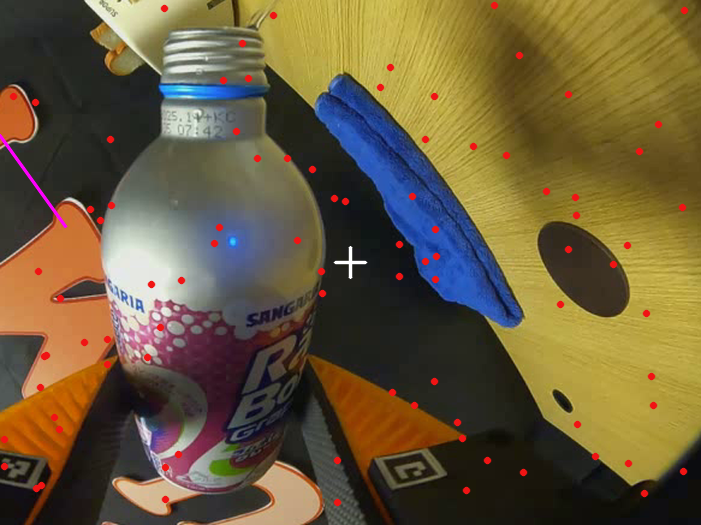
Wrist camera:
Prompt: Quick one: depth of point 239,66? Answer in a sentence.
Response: From the lens, point 239,66 is about 7.1 centimetres away.

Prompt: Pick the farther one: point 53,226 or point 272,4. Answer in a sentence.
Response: Between point 53,226 and point 272,4, the one lying at greater depth is point 53,226.

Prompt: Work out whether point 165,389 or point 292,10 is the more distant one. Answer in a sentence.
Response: Comparing point 165,389 with point 292,10, the object at greater depth is point 292,10.

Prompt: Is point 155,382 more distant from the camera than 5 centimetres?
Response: yes

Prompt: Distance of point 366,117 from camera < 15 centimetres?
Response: no

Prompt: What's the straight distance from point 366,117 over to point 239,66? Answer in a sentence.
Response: Measured point to point, point 366,117 and point 239,66 are 28.0 centimetres apart.

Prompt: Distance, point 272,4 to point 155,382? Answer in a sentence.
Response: Point 155,382 lies at a distance from point 272,4 of about 37.4 centimetres.

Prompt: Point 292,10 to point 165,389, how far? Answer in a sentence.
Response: The distance of point 292,10 from point 165,389 is about 34.6 centimetres.

